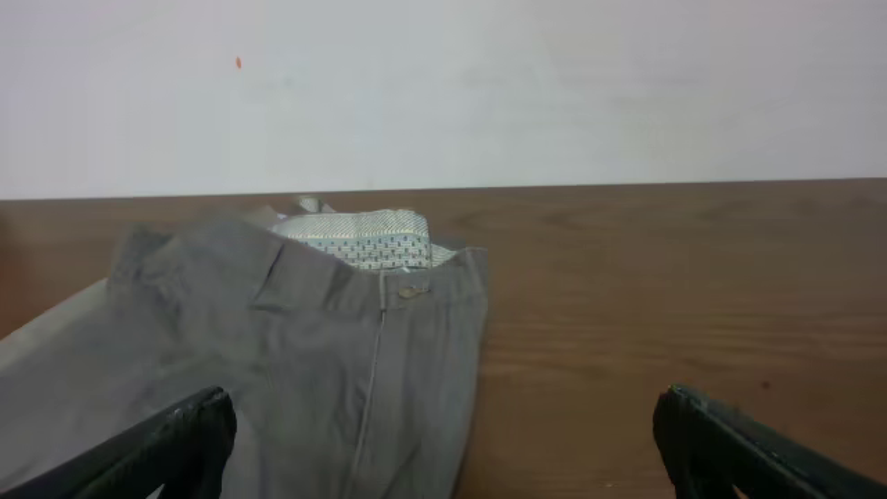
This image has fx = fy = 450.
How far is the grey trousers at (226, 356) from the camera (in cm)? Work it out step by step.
True size ≈ 27.3 cm
Opposite edges: (31, 350), (477, 364)
Size in pixels = √((477 − 31)² + (364 − 350)²) = 446 px
Depth = focal length × true size / size in pixels = 450 × 27.3 / 446 = 27.5 cm
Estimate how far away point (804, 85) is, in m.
0.592
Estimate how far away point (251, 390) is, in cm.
24.4
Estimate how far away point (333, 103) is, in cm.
56.6
